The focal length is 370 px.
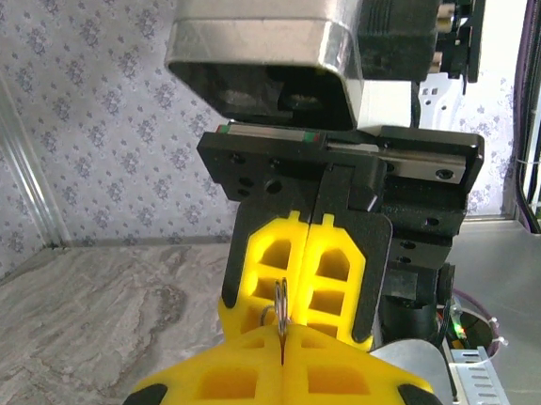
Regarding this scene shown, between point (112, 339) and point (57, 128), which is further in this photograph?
point (57, 128)

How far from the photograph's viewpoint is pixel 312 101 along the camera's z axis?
0.09 m

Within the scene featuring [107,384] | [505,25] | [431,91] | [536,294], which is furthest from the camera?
[505,25]

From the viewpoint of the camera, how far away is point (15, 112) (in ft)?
2.59

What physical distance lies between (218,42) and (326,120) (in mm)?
36

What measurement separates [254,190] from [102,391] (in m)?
0.43

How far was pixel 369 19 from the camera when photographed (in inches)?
2.82

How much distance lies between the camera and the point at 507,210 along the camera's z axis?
0.69 m

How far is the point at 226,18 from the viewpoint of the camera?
76 mm

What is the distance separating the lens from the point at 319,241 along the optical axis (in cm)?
11.7

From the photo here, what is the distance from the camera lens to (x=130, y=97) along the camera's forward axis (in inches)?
29.18

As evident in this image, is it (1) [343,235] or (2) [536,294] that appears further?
(2) [536,294]

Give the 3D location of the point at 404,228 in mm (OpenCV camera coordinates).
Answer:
(55, 11, 151)

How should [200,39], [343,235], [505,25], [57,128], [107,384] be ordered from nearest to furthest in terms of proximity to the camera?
[200,39], [343,235], [107,384], [505,25], [57,128]

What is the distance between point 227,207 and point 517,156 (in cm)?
56.5

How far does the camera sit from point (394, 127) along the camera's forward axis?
5.15 inches

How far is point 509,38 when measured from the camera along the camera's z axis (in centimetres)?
59.0

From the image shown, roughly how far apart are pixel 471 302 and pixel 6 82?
94.9cm

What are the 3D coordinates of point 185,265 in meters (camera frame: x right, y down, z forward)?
(-0.160, 0.119, 0.697)

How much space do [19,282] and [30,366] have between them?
0.27m

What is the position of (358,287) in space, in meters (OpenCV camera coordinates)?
(0.027, 0.026, 0.112)

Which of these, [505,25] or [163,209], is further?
[163,209]

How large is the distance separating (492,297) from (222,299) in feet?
1.70
